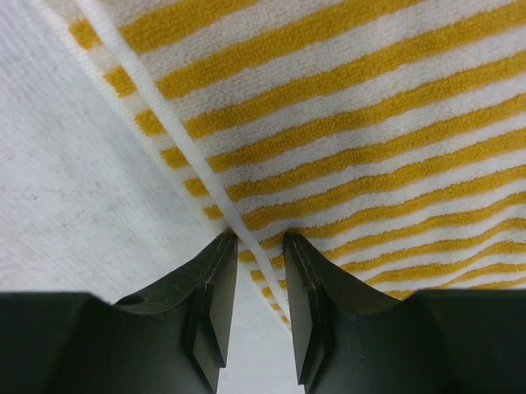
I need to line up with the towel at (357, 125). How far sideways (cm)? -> Right 3.8 centimetres.
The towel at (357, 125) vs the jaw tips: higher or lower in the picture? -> Higher.
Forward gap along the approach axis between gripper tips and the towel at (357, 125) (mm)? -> ~13 millimetres.
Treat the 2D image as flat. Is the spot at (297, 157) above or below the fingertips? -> Above.
